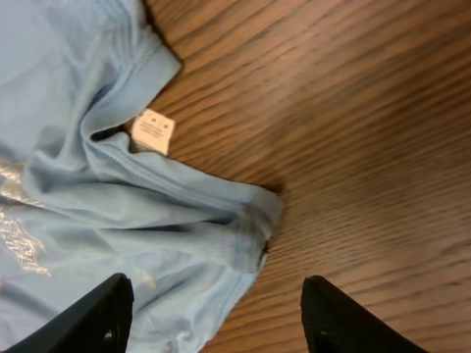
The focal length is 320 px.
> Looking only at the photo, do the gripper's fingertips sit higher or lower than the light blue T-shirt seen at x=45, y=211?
The gripper's fingertips are lower in the photo.
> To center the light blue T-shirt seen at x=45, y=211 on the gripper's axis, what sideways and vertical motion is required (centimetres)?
The gripper should go 14.2 centimetres to the left and 6.5 centimetres down.
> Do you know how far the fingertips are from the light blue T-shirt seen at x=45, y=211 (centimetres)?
roughly 21.9 centimetres
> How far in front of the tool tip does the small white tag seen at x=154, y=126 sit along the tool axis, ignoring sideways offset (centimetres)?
About 11.6 centimetres, forward only.
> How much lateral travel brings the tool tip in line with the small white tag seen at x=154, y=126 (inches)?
My estimate is 1.5 inches to the left.
